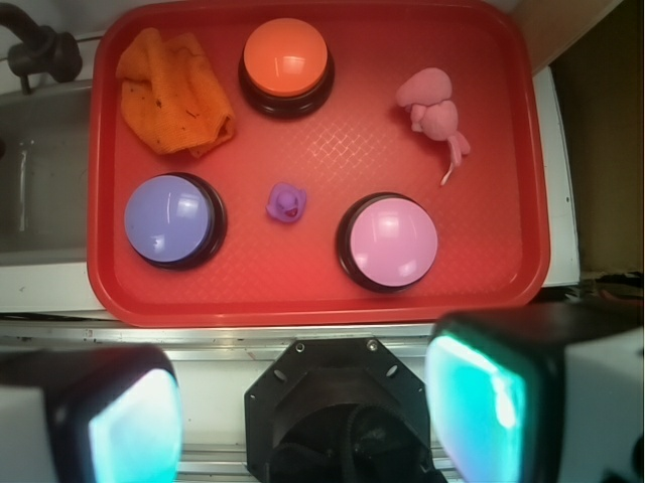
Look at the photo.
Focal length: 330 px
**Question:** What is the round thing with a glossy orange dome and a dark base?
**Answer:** It is a push button.

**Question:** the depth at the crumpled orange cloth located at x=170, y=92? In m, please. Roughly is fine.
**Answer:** About 0.27 m from the camera.

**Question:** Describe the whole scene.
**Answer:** A red tray beside a grey sink holds three domed push buttons with dark bases, in orange, blue-purple and pink. A crumpled orange cloth, a pink soft-looking toy and a small purple object also lie on it. Two gripper fingers with glowing blue-green surfaces show at the bottom of the view.

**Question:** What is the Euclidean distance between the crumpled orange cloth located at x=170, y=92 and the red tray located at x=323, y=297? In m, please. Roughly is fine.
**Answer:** They're about 0.22 m apart.

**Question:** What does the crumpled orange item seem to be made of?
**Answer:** Soft fabric

